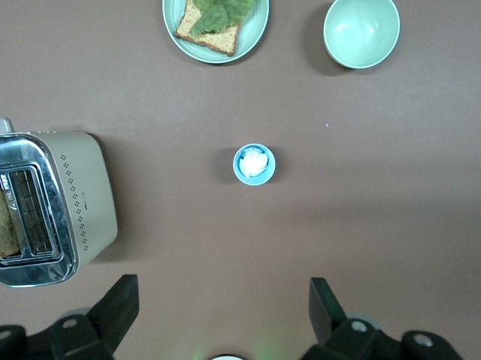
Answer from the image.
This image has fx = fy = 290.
Query: Suppose the toaster at <58, 219> was accidentally set down in the sky blue cup at <264, 176>'s spot. To return it, should it go left or right in this view?
Result: left
Query: A point further along the ray from the sky blue cup at <264, 176> past the toaster at <58, 219> lies on which side of the toaster at <58, 219>, right or left?
Result: left
